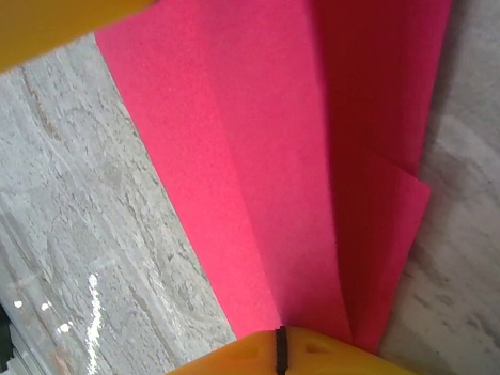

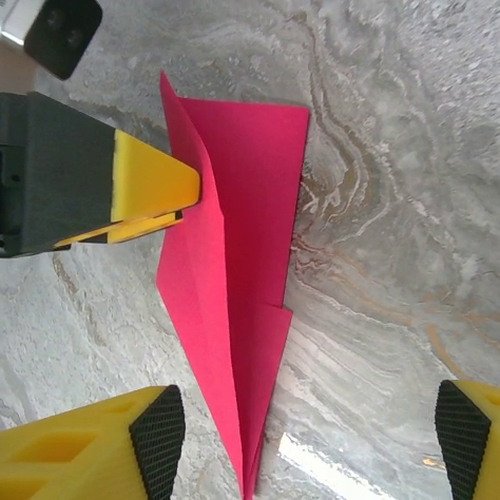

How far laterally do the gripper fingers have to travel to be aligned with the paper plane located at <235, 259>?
left 3.6 centimeters
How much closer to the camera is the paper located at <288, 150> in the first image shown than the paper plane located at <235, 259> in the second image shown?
13.3 centimeters
